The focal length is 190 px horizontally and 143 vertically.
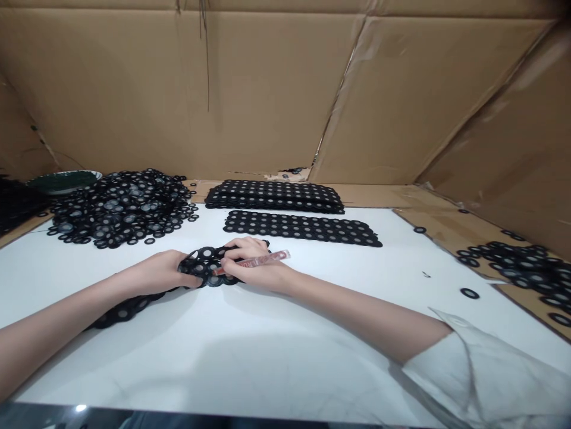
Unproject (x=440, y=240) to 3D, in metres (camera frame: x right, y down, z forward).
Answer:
(0.291, 0.067, 0.459)

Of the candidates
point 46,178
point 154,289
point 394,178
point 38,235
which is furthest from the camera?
point 394,178

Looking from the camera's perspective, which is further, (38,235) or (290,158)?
(290,158)

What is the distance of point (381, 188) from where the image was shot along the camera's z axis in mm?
688

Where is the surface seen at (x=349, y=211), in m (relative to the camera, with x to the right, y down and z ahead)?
(0.151, -0.010, 0.525)

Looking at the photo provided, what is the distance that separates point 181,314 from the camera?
20.7 centimetres

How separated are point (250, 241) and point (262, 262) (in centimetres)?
6.7

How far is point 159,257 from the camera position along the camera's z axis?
8.00 inches

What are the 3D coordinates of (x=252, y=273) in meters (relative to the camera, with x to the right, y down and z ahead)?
(-0.040, 0.096, 0.227)

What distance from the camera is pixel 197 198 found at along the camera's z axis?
1.503 ft

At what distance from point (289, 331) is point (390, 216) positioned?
0.415 m

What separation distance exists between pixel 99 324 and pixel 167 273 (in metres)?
0.110

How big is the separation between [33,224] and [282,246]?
1.687ft

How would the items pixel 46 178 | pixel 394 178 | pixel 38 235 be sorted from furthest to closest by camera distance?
1. pixel 394 178
2. pixel 46 178
3. pixel 38 235

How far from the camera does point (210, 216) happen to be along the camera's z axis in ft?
1.327

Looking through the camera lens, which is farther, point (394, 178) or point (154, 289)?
point (394, 178)

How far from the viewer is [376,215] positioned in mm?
520

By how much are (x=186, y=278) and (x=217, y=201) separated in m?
0.272

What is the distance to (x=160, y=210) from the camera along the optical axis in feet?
1.160

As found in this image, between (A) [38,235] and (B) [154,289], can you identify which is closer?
(B) [154,289]

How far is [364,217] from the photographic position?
1.653 feet

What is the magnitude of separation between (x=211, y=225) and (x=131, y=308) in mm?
228

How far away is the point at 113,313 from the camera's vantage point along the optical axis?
0.175 meters
